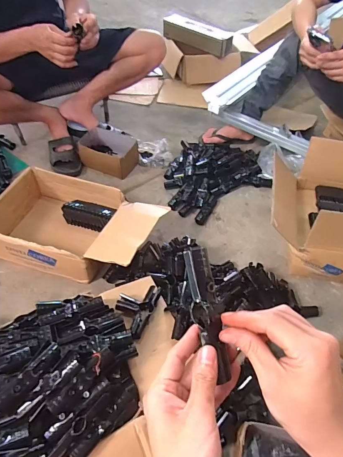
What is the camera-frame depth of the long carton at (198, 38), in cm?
164.6
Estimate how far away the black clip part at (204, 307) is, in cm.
32.1
